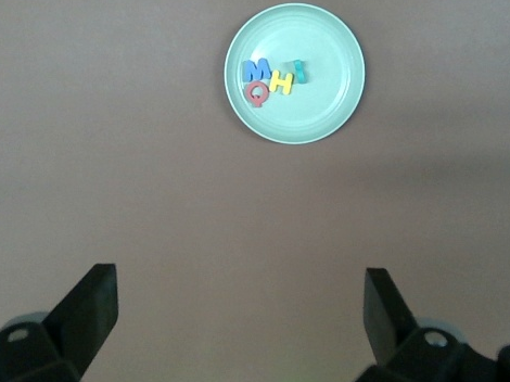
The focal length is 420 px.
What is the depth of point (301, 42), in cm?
61.4
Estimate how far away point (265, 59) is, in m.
0.618
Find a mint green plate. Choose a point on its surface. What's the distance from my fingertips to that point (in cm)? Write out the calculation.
Where the fingertips would meet: pixel (241, 288), depth ≈ 16.4 cm
Mint green plate: pixel (284, 33), depth ≈ 61.2 cm
Forward = object depth - fingertip depth = 61.2 - 16.4 = 44.8 cm
Right of the fingertips ≈ 3.5 cm
Down from the fingertips ≈ -20.2 cm
Distance = √(forward² + right² + down²) = √(44.8² + 3.5² + (-20.2)²) = 49.3 cm
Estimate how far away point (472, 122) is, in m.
0.632
